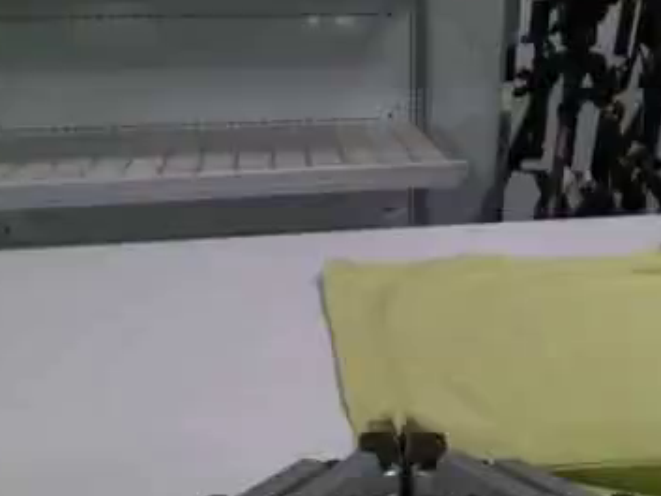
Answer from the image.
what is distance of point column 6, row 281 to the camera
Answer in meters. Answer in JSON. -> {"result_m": 0.45}
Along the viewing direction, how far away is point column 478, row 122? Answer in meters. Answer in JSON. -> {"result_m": 0.94}
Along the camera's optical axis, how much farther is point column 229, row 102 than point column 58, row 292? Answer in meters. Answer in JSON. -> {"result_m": 0.85}
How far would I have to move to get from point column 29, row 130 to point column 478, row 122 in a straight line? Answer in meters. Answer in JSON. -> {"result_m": 0.86}
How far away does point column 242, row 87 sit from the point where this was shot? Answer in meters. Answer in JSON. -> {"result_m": 1.27}
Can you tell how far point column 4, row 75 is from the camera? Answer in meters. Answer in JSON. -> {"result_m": 1.22}
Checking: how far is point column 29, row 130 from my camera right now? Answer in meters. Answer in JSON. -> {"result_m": 1.24}
